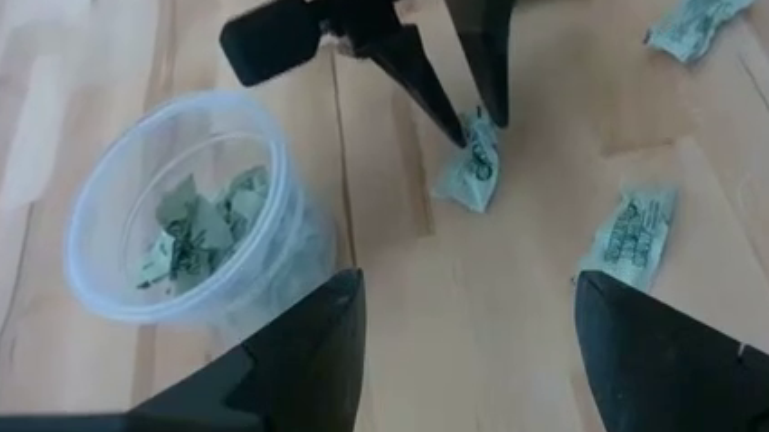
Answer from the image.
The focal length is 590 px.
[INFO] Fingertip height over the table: 15 cm.
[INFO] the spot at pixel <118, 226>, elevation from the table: 7 cm.
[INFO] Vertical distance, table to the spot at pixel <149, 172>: 7 cm.
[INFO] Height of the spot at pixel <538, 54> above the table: 0 cm.
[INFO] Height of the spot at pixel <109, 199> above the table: 7 cm.
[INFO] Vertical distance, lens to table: 25 cm.
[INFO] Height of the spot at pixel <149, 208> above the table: 6 cm.
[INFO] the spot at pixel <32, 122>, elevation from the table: 0 cm.
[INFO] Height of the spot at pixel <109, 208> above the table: 7 cm.
